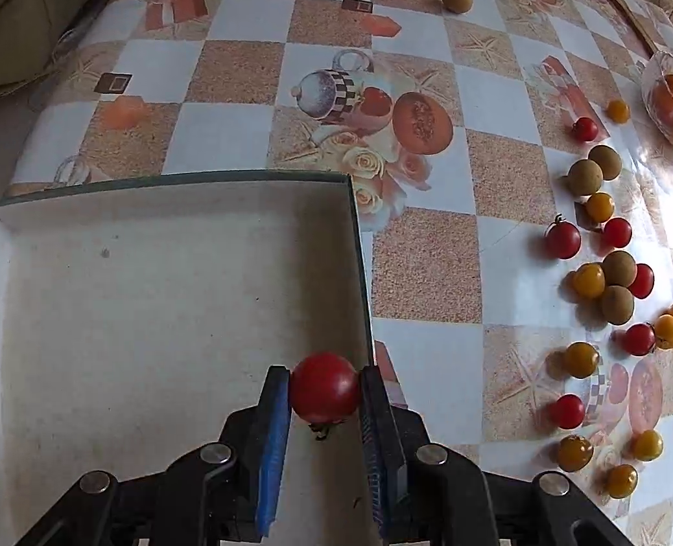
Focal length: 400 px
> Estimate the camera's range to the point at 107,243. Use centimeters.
19.1
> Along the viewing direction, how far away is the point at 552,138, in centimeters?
25.3
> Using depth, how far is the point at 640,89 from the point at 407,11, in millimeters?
262
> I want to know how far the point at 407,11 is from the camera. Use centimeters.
28.0
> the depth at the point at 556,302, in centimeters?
21.4
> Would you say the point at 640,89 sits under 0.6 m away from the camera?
Yes.
